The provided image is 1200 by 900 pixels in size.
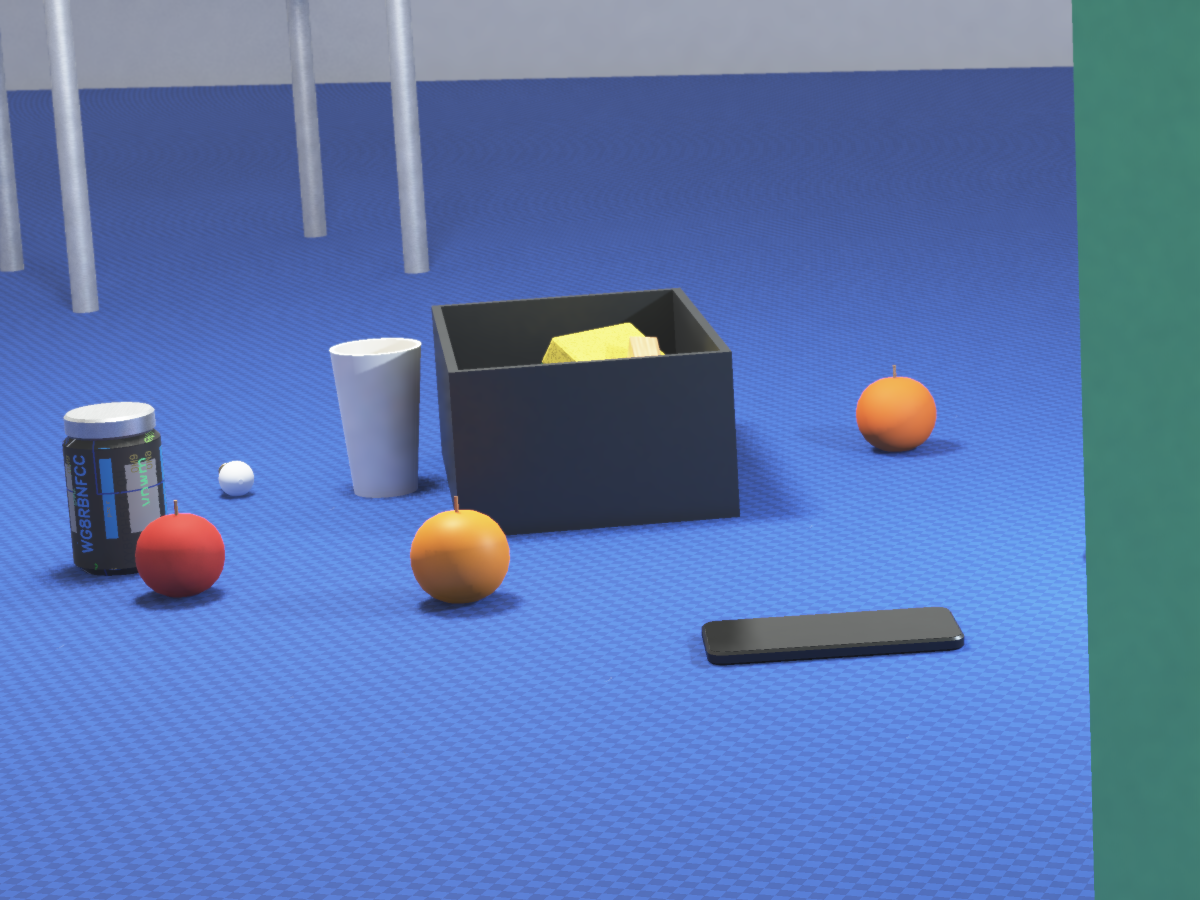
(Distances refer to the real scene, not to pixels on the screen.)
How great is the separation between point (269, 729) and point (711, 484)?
524 mm

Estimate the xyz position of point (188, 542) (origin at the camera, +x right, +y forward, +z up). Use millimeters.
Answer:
(-272, 1986, -61)

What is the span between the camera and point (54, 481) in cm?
239.9

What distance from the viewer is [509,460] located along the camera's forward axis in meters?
2.120

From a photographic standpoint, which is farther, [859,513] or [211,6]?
[211,6]

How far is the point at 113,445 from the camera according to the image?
205.9 cm

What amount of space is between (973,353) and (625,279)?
631 mm

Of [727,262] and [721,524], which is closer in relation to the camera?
[721,524]

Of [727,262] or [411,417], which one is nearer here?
[411,417]

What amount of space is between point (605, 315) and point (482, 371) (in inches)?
12.39

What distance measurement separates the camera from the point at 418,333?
2.987 metres

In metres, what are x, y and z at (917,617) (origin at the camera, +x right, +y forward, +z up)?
(0.193, 1.826, -0.102)

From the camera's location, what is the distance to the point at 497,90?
5550 mm

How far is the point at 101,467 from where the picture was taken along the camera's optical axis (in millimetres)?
2060

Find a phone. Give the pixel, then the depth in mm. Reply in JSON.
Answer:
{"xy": [831, 635], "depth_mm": 1799}

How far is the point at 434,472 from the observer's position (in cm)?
234.9

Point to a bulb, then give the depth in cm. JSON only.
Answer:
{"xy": [235, 478], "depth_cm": 229.2}

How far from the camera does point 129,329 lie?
311.5cm

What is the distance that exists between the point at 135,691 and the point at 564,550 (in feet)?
1.262
